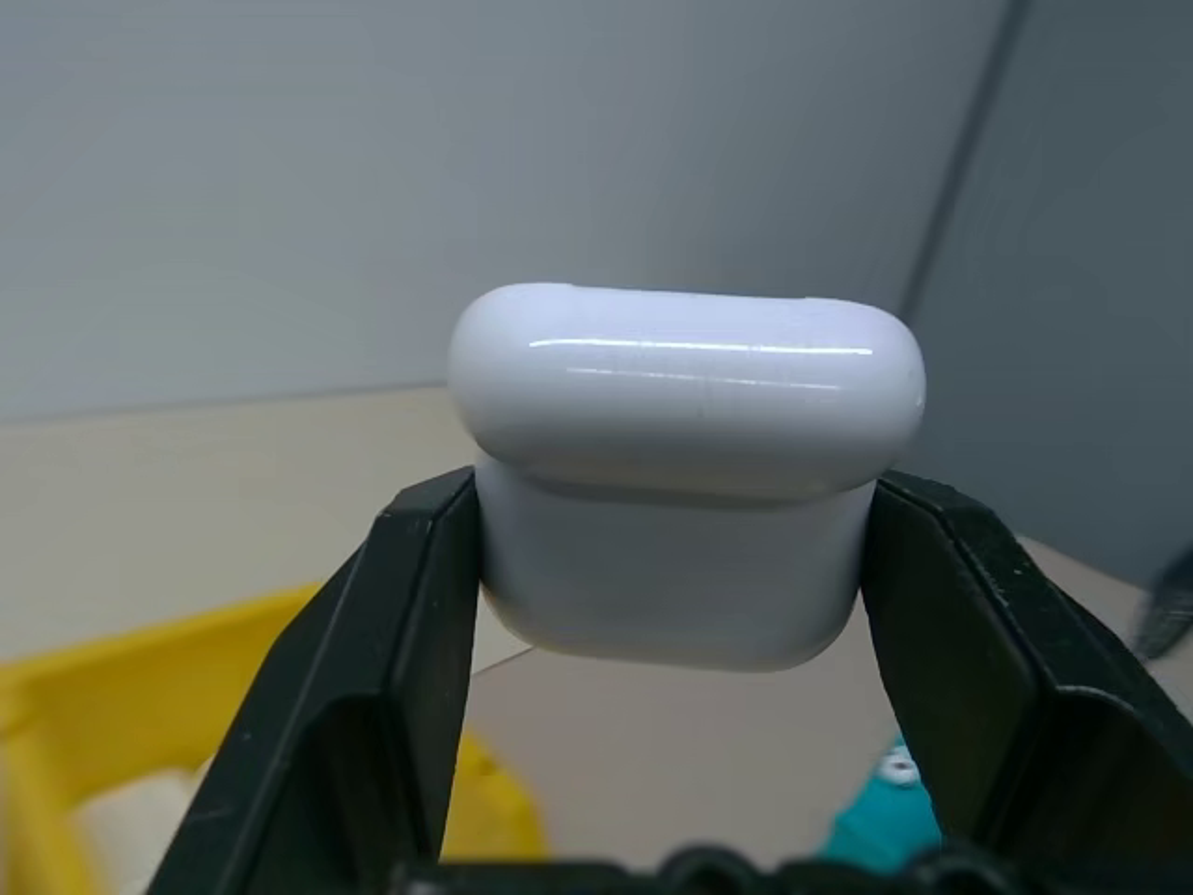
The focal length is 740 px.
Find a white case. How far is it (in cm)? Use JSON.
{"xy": [688, 478], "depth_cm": 7.9}
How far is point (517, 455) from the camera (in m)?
0.080
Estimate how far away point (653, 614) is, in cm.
9.1
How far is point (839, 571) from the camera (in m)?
0.087
